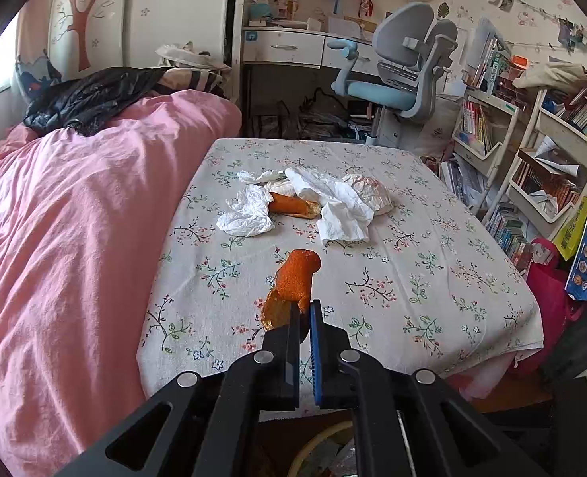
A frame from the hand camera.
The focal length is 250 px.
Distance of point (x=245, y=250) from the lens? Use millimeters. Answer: 268 mm.
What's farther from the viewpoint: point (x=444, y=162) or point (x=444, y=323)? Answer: Point (x=444, y=162).
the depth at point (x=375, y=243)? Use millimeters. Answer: 299 mm.
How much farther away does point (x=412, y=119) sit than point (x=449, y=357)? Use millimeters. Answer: 597 mm.
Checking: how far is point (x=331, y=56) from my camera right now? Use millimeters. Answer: 1029 mm.
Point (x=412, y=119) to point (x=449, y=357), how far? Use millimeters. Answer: 884 mm.
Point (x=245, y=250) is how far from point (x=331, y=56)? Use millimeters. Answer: 1268 mm.
